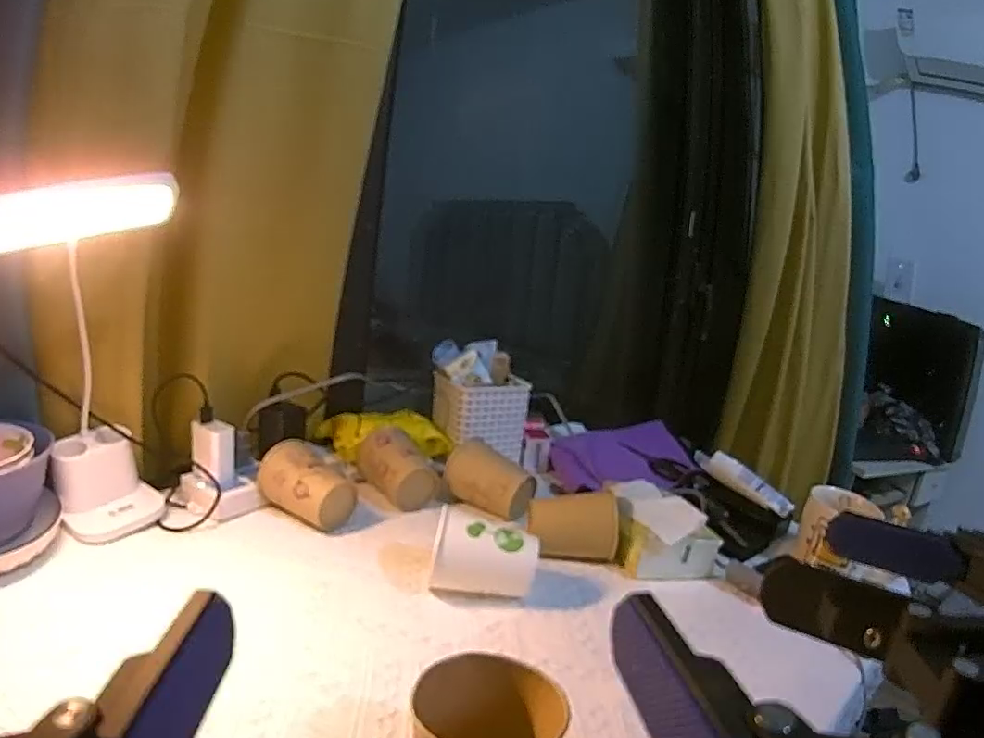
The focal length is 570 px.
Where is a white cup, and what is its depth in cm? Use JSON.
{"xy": [481, 554], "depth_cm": 43.4}
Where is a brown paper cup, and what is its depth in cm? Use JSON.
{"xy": [486, 717], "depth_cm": 26.9}
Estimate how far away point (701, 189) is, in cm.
104.9
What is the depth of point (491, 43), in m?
0.728
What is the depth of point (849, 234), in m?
0.922
